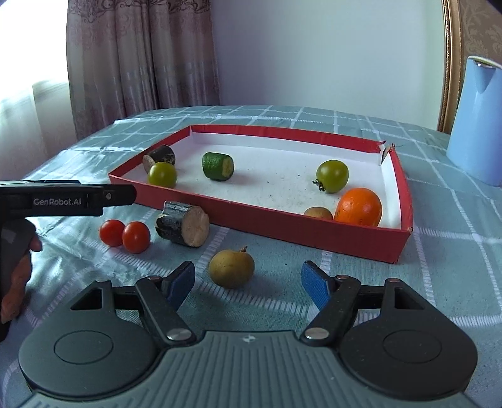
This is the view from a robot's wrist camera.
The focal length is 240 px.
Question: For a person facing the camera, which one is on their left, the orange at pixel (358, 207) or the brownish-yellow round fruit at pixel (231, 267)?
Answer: The orange.

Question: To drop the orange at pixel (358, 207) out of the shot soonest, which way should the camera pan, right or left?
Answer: Left.

